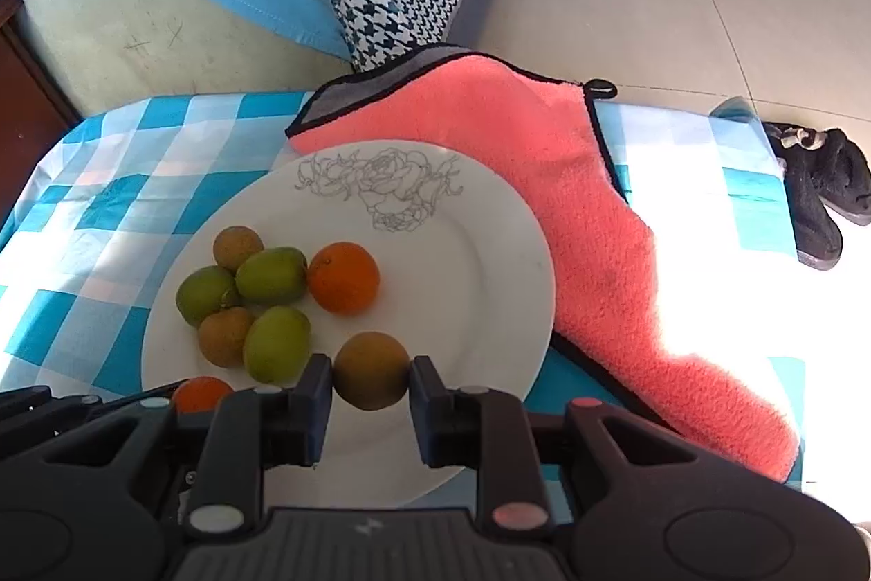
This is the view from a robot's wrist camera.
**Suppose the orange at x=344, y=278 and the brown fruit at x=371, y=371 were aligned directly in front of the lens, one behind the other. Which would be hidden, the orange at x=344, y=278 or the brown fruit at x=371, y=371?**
The orange.

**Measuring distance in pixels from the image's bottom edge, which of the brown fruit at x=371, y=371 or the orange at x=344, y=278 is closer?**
The brown fruit.

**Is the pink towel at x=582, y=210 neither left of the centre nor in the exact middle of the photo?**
Yes.

